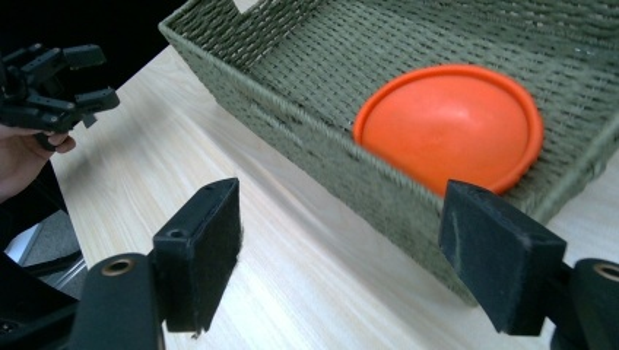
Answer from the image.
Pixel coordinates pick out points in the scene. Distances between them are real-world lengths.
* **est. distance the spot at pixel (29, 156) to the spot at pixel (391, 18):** 50.8 centimeters
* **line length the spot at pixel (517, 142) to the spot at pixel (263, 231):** 23.3 centimeters
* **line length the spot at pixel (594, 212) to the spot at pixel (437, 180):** 10.6 centimeters
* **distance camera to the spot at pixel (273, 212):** 31.6 centimeters
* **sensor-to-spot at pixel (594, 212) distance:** 22.1 centimeters
